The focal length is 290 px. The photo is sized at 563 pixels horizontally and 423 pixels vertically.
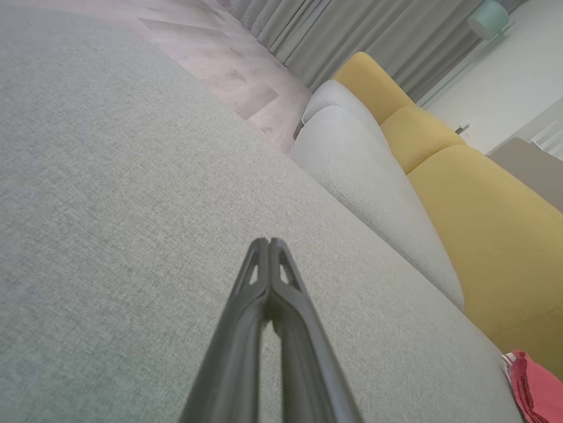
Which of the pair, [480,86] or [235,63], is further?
[480,86]

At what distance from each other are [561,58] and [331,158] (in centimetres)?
203.8

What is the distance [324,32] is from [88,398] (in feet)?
12.211

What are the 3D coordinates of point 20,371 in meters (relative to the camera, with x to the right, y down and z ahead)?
(-0.102, 0.062, 0.100)

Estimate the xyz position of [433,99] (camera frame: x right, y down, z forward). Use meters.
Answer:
(1.545, -1.136, 3.005)

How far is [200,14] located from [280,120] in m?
1.208

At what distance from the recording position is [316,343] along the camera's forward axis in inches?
2.49

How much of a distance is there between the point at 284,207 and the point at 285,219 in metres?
0.020

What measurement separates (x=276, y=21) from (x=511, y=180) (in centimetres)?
301.1

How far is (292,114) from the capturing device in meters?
2.162

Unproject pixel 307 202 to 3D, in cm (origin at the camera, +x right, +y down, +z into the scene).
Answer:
(3.2, -1.1, 35.3)

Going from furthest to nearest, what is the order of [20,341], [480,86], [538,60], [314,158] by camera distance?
[480,86] > [538,60] > [314,158] > [20,341]

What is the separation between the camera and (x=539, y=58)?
1.963 metres

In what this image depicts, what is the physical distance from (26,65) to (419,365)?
0.422m

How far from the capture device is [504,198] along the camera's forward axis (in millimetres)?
990

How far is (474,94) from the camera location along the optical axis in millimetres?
2363

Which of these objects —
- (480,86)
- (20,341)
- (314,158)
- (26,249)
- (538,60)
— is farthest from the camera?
(480,86)

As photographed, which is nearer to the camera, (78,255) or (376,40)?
(78,255)

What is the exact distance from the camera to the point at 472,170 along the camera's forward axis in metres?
1.243

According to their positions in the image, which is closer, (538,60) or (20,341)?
(20,341)

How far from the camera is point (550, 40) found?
2003 millimetres

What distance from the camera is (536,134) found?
1597mm

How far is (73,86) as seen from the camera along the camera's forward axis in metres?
0.215
